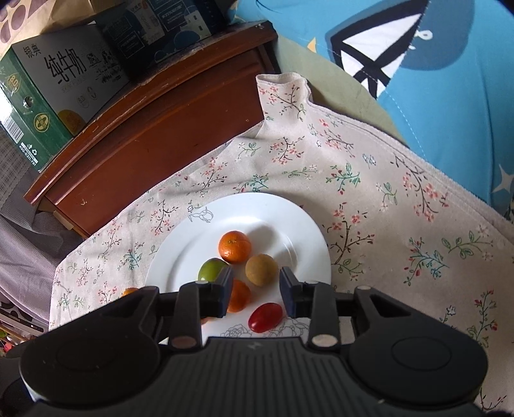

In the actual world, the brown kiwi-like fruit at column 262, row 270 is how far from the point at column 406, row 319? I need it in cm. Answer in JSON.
{"estimate_cm": 14.5}
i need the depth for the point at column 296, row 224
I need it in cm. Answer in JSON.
{"estimate_cm": 22.8}
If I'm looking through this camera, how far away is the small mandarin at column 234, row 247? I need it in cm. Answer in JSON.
{"estimate_cm": 22.3}
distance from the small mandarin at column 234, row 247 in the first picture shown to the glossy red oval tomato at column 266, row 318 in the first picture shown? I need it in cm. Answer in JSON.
{"estimate_cm": 7.4}
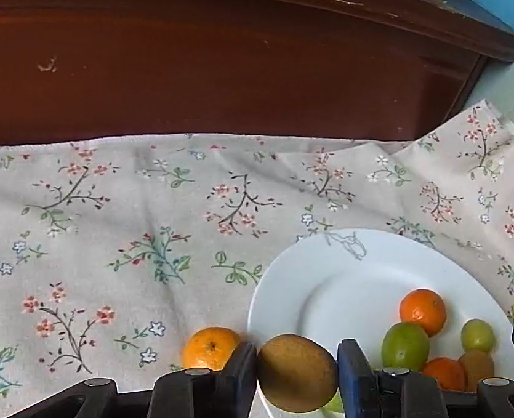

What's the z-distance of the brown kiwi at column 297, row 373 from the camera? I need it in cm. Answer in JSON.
{"estimate_cm": 14.1}
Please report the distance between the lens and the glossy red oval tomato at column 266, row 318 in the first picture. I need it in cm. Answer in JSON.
{"estimate_cm": 17.7}
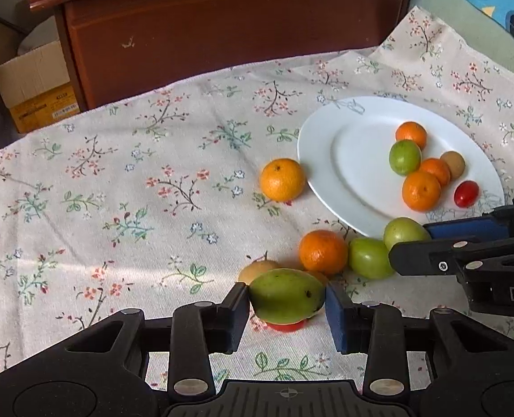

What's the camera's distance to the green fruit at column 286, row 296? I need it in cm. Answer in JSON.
{"estimate_cm": 14.0}
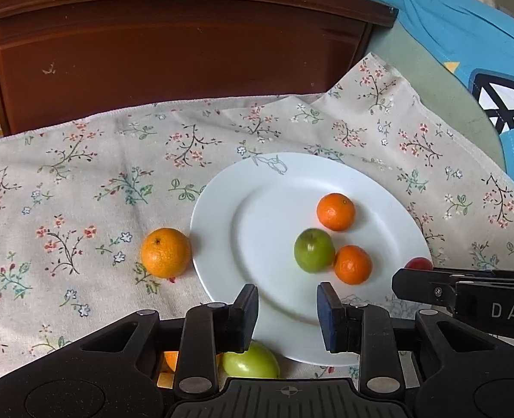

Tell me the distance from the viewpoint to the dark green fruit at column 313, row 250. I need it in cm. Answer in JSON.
{"estimate_cm": 22.5}
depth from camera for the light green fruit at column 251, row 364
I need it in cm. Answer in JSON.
{"estimate_cm": 16.3}
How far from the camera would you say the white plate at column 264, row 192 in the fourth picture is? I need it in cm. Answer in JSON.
{"estimate_cm": 27.9}
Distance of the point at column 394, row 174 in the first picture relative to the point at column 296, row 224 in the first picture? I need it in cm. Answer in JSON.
{"estimate_cm": 10.4}
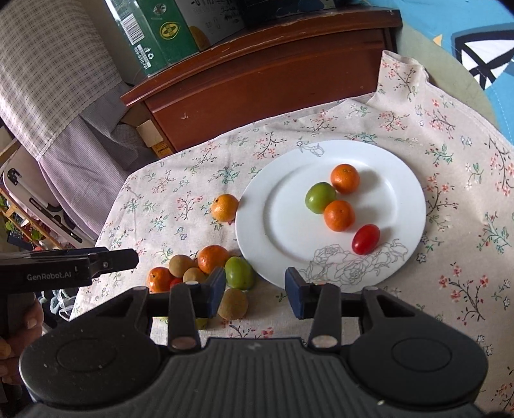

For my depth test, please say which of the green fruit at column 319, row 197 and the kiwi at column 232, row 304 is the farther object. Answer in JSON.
{"estimate": "green fruit"}
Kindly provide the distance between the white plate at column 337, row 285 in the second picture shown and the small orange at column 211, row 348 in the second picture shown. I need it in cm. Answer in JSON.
{"estimate_cm": 11.1}
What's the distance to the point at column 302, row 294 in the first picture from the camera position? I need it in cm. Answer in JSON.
{"estimate_cm": 9.7}
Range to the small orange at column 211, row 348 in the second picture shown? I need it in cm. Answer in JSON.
{"estimate_cm": 21.8}
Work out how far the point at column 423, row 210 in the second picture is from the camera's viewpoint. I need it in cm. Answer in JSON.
{"estimate_cm": 39.7}
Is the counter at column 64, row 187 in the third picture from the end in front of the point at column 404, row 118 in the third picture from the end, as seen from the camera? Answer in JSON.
{"estimate": true}
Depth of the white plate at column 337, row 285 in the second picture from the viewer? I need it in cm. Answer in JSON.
{"estimate_cm": 29.8}
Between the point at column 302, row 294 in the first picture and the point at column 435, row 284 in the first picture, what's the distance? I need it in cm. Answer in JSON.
{"estimate_cm": 14.3}
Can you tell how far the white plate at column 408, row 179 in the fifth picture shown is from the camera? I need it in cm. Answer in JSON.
{"estimate_cm": 21.4}
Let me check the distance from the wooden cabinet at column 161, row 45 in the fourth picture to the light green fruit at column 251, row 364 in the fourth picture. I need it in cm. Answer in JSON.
{"estimate_cm": 29.4}
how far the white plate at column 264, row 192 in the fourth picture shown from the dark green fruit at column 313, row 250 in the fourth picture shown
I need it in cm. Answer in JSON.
{"estimate_cm": 7.7}
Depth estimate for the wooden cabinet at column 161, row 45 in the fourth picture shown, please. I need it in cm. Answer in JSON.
{"estimate_cm": 28.6}
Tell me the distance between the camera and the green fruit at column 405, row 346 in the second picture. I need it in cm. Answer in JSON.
{"estimate_cm": 24.6}
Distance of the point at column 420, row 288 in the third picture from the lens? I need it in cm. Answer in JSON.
{"estimate_cm": 21.2}
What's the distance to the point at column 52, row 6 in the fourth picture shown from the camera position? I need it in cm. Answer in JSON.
{"estimate_cm": 20.3}
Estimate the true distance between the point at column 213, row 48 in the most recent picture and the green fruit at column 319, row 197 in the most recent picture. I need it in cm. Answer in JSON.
{"estimate_cm": 26.6}
